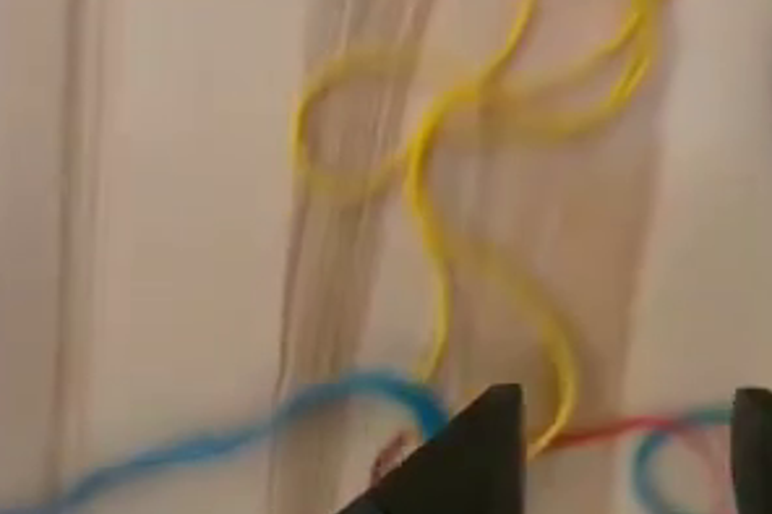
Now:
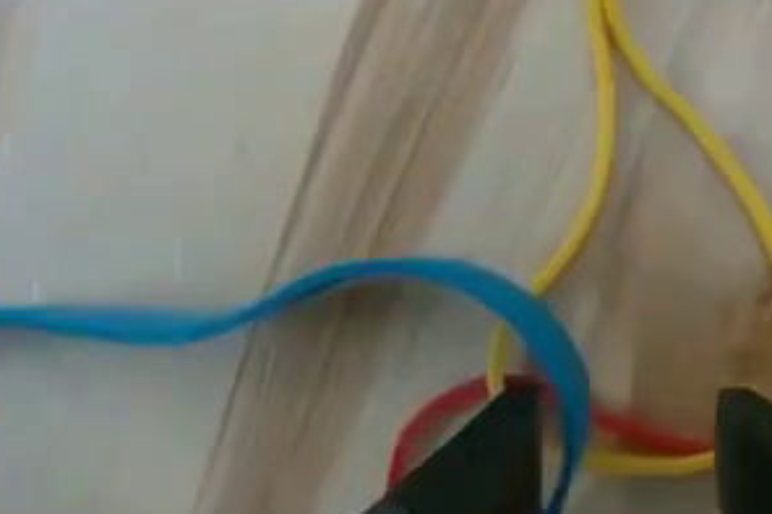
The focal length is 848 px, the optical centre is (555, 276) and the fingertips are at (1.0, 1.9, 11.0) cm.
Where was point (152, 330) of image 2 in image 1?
[216, 444]
